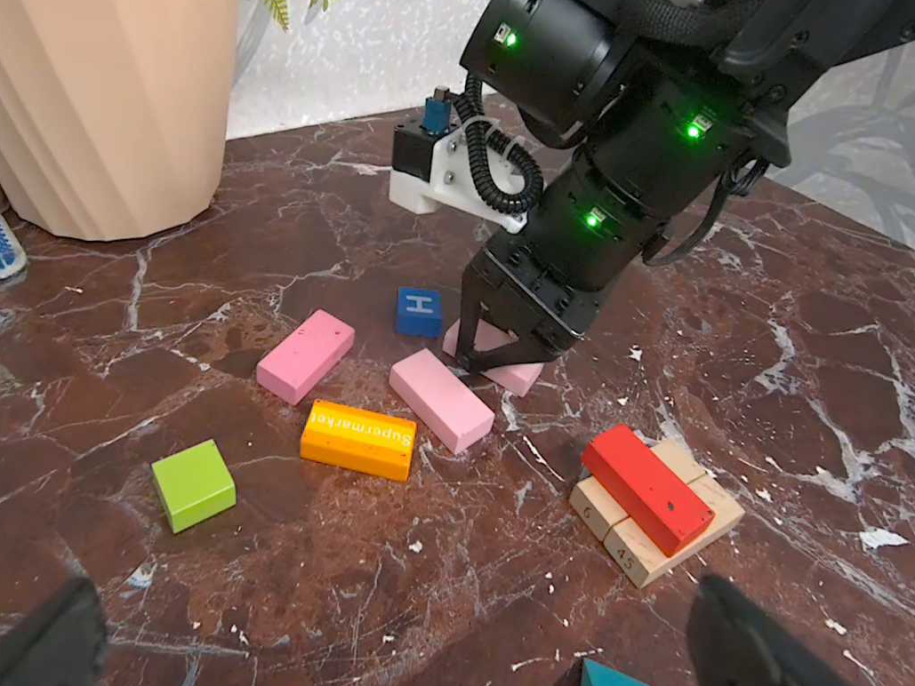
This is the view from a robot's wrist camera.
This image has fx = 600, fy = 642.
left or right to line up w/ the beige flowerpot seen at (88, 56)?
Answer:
left
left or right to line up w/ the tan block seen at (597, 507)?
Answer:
right
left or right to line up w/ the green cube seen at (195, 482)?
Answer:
left
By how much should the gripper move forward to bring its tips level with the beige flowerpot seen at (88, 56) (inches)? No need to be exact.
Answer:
12 in
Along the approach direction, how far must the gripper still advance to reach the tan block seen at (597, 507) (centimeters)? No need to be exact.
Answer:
16 cm
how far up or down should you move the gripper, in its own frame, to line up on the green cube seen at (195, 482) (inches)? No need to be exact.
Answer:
down by 5 in
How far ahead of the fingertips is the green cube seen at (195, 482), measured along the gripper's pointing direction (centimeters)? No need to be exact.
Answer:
15 cm
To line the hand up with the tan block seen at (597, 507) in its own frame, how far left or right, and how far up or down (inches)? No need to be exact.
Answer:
right by 4 in / down by 6 in
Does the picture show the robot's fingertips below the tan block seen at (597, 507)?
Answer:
yes
